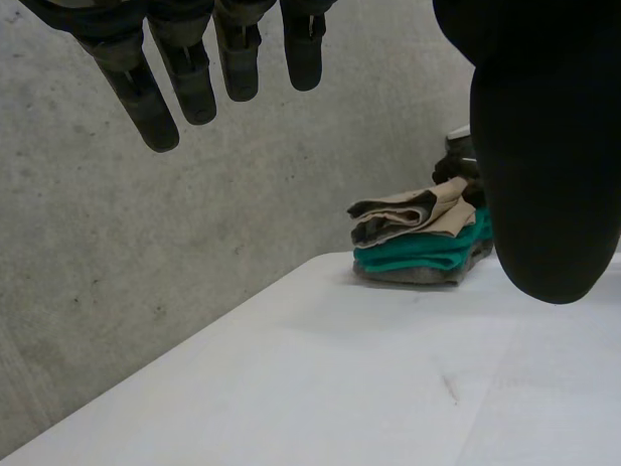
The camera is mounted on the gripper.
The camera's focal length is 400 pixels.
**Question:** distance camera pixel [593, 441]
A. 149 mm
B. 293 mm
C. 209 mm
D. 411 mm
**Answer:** B

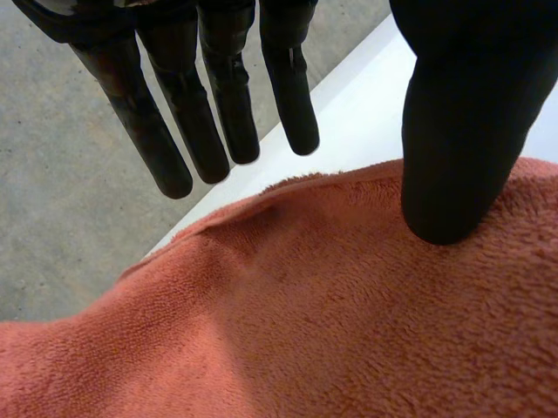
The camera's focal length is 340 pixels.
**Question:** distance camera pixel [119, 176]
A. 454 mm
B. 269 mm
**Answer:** A

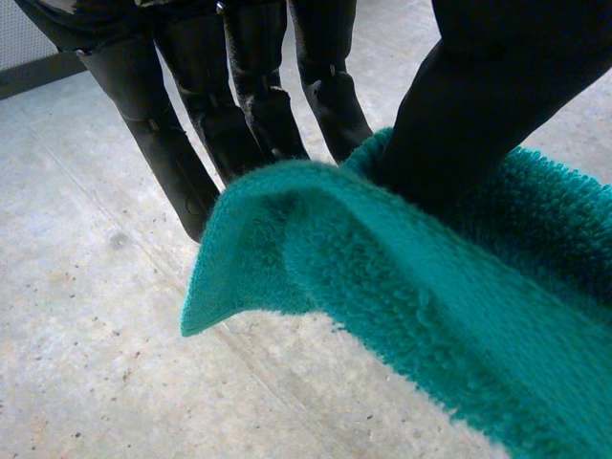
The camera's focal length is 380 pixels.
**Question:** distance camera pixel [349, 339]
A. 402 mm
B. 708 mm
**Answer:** B

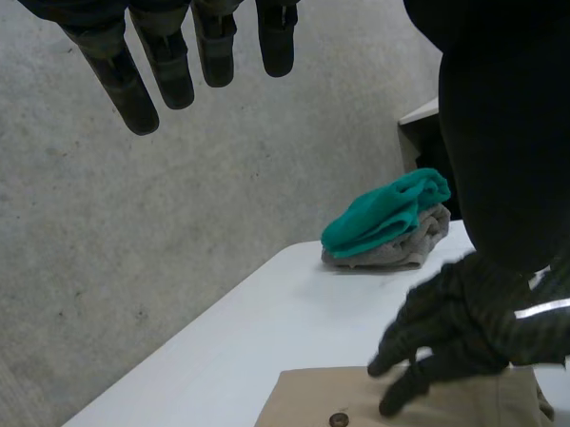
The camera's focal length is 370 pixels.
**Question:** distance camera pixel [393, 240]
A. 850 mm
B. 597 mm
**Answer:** B

